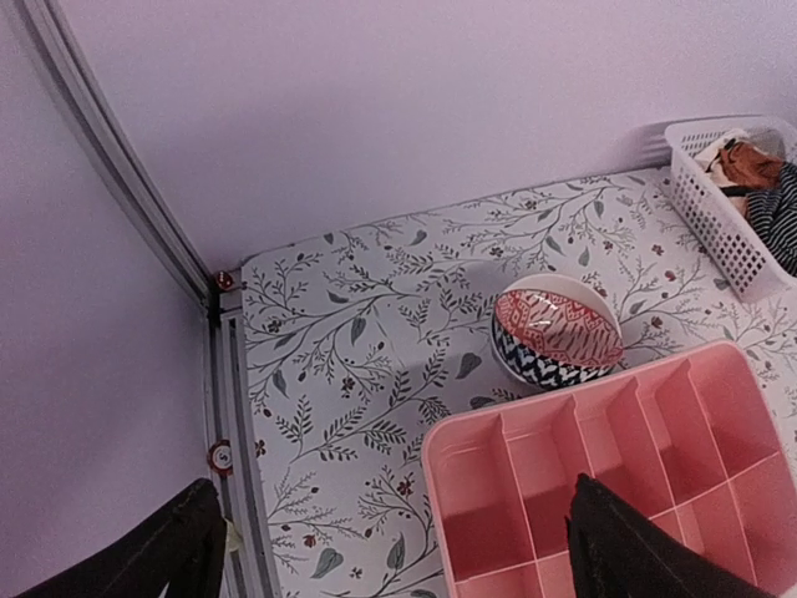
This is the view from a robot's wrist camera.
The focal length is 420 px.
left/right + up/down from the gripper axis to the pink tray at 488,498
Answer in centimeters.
right: 7.9 centimeters, down: 21.2 centimeters
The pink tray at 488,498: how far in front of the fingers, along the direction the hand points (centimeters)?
roughly 15.8 centimeters
